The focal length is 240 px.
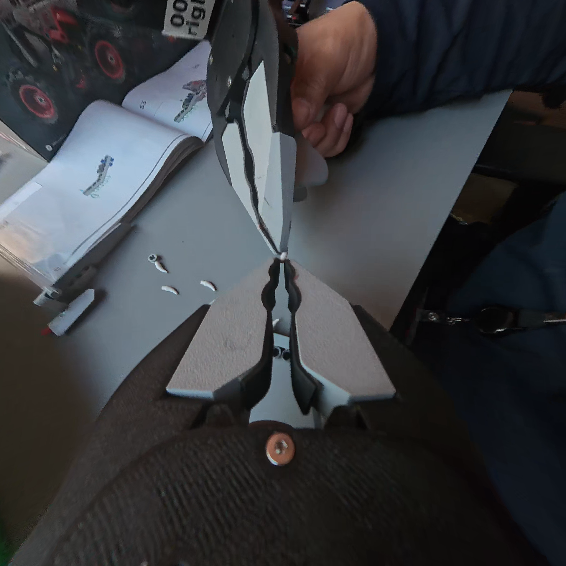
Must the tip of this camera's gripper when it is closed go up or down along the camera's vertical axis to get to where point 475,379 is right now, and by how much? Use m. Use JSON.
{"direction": "down", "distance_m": 0.104}

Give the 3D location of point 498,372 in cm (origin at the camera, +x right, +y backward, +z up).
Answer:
(18.5, -20.4, -7.7)

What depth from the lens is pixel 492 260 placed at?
0.256m

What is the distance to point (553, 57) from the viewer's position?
226 mm

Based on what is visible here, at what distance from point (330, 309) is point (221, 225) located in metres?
0.152

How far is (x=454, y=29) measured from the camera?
18.9 cm

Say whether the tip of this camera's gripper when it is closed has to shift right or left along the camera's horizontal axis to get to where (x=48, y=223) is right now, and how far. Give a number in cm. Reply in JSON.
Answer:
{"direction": "left", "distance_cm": 21.1}

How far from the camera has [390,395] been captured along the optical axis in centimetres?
6.4

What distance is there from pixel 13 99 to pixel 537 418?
1.624ft

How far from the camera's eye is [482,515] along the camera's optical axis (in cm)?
4.3

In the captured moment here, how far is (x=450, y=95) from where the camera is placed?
0.237 m

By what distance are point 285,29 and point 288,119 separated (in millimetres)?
41

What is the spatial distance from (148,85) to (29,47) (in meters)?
0.105

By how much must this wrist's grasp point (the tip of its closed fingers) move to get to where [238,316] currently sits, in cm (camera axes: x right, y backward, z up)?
(-1.6, 6.3, -2.8)

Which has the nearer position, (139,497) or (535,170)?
(139,497)

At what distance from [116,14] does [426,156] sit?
25.0 centimetres

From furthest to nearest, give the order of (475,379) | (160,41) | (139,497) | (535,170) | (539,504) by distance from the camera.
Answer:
(535,170)
(160,41)
(475,379)
(539,504)
(139,497)

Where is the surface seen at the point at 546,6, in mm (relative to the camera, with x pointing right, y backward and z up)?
(218, -196, 228)

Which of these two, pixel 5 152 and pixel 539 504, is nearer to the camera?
pixel 539 504

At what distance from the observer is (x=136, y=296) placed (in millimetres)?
189

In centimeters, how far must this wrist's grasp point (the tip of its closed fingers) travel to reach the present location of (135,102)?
28.3

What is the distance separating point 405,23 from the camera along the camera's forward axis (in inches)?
7.09

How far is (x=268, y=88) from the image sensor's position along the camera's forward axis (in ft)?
0.415

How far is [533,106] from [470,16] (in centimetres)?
130.2

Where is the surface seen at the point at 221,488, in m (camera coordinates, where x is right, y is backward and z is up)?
(-0.011, -0.044, -0.038)

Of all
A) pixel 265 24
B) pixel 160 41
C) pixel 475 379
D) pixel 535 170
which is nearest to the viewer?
pixel 265 24
